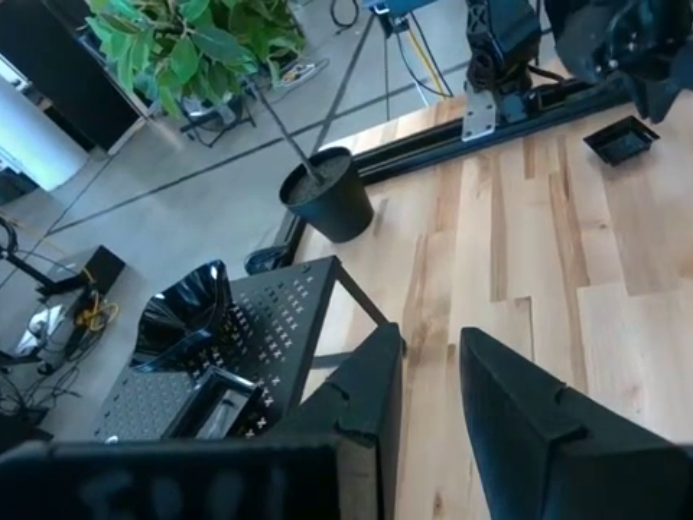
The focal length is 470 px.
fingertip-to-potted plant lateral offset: left 191 mm
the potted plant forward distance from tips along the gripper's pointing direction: 356 mm
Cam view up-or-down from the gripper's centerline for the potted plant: up
